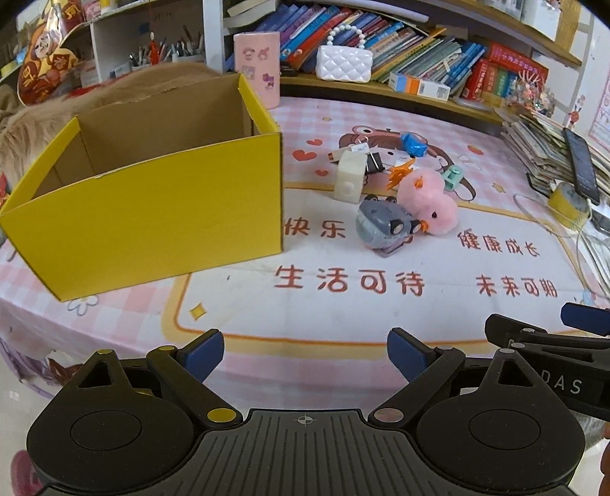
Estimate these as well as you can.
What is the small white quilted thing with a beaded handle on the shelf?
It looks like a small white handbag.
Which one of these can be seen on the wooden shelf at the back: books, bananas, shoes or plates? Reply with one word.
Books
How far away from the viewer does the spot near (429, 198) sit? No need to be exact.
26 centimetres
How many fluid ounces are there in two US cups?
Two US cups hold 16 US fluid ounces.
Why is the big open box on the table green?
The big open box is actually yellow, not green.
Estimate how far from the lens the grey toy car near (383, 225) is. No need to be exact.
23 centimetres
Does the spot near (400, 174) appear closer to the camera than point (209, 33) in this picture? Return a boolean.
true
